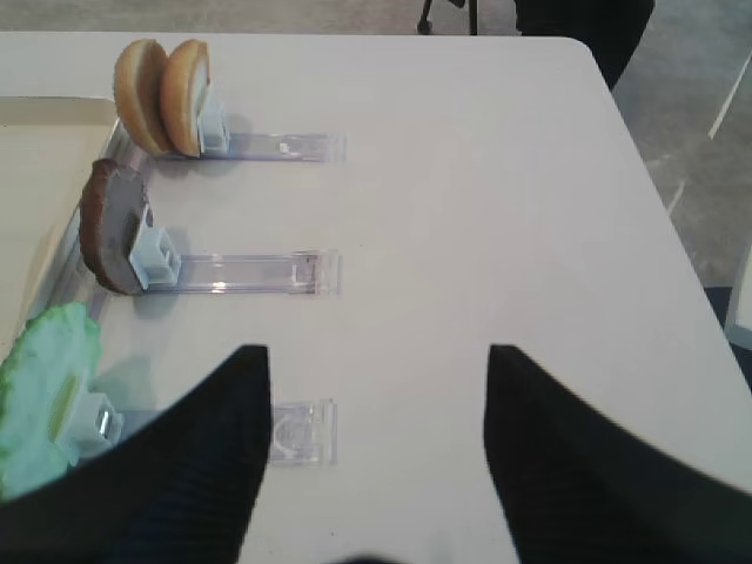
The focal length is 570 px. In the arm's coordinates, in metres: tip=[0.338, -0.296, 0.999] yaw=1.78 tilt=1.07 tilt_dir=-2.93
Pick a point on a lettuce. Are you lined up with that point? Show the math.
Lettuce: at (41, 394)
Where the gripper would land if lowered straight down: below the image
Gap right in the image ≈ -0.164 m
Gap up in the image ≈ 0.073 m
Image right, in the arm's axes = (cos(yaw), sin(yaw)) = (cos(1.78), sin(1.78)) = (-0.208, 0.978)
Image up, in the arm's axes = (-sin(yaw), cos(yaw)) = (-0.978, -0.208)
Move = gap right × image right + gap up × image up = -0.164 × (-0.208, 0.978) + 0.073 × (-0.978, -0.208) = (-0.037, -0.176) m
Goal = tip + move = (0.338, -0.296) + (-0.037, -0.176) = (0.301, -0.472) m
Distance to move = √((-0.037)² + (-0.176)²) = 0.180 m
Lined up (within 0.02 m)? 0.180 ≥ 0.02, so no
